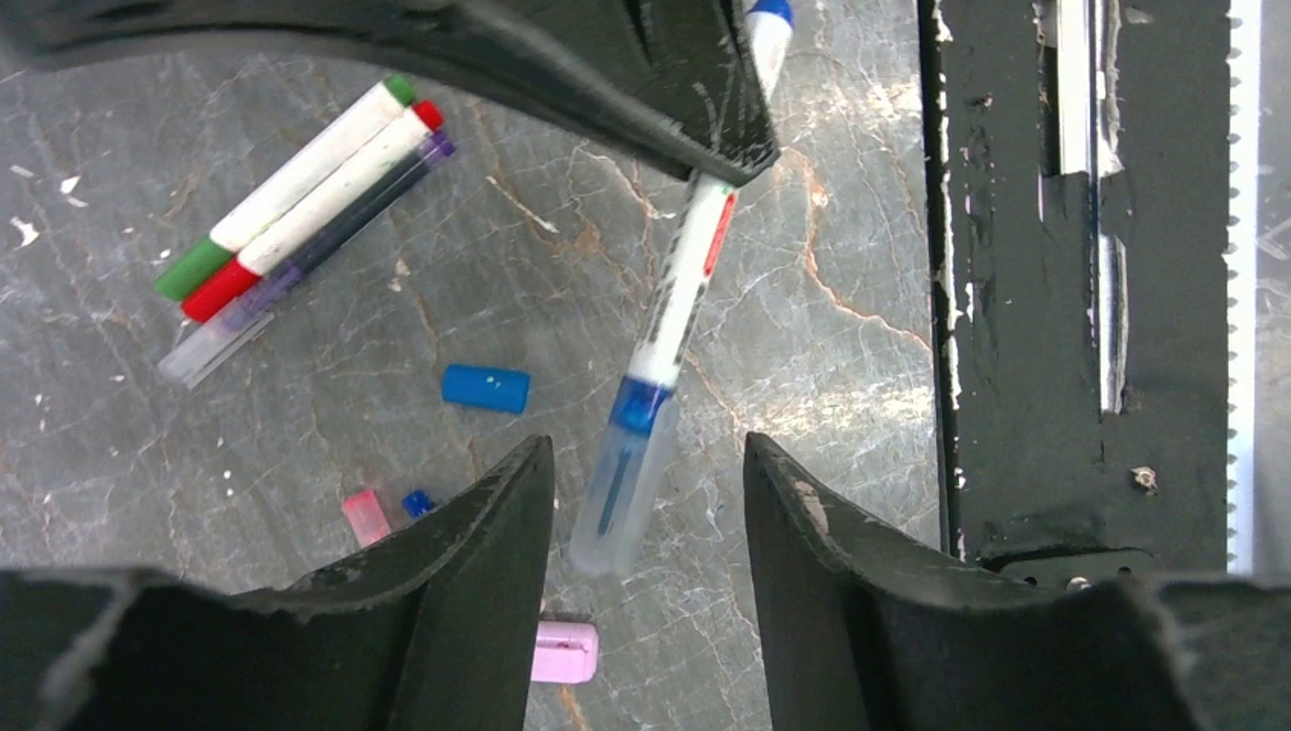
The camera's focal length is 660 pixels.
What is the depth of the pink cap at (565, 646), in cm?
24.9
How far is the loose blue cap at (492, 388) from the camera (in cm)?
25.0
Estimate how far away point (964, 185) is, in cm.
25.9
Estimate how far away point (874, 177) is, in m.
0.258
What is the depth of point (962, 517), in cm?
27.4
